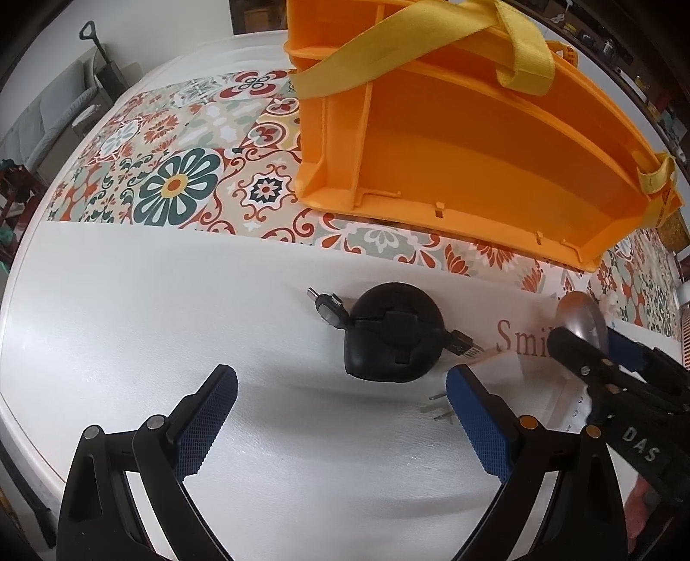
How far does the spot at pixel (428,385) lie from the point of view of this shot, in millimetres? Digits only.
147
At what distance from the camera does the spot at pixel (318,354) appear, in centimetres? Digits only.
15.0
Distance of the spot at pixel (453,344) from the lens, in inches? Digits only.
5.7
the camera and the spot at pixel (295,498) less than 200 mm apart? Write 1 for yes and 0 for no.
1
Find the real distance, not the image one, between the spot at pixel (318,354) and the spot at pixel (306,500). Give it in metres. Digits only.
0.091
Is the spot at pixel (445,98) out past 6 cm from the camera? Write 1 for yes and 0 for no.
1
